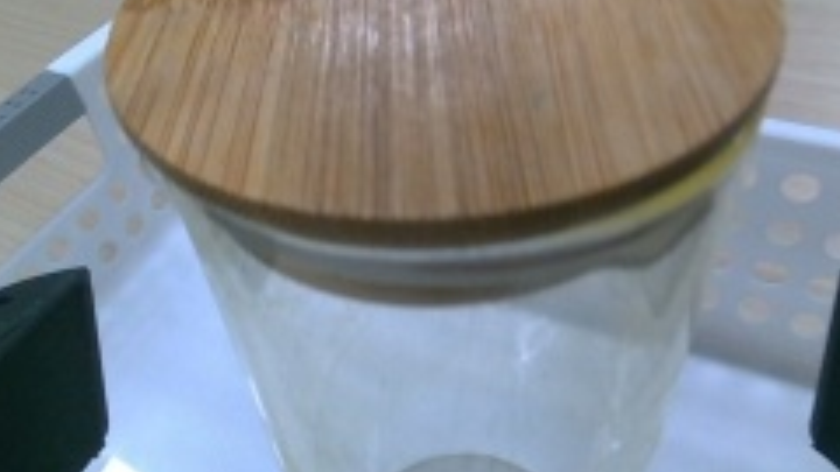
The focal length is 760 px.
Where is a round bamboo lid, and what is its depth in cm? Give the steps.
Location: (446, 54)
Endpoints: (106, 55), (778, 55)
Size in the image = 778 - 106 = 672 px
True size ≈ 6.2 cm
Distance from the camera = focal length × true size / size in the image = 760 × 6.2 / 672 = 7.0 cm
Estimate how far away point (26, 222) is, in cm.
29.9
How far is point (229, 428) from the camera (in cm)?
22.3
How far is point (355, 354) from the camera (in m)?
0.073
